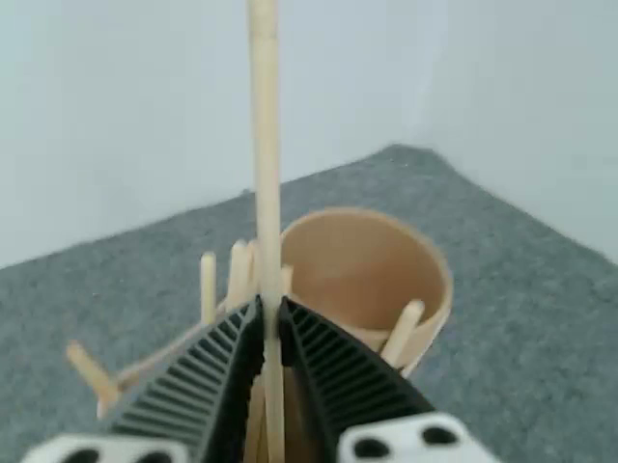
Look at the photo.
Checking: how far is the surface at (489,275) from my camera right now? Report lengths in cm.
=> ~47.0 cm.
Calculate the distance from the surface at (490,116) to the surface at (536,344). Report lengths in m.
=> ~0.321 m.
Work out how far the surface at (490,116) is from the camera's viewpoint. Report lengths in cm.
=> ~58.4 cm.
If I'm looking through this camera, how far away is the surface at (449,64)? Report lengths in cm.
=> ~59.8 cm.
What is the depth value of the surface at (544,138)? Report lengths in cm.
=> ~54.6 cm.
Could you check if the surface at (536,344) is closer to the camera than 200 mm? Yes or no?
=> No.
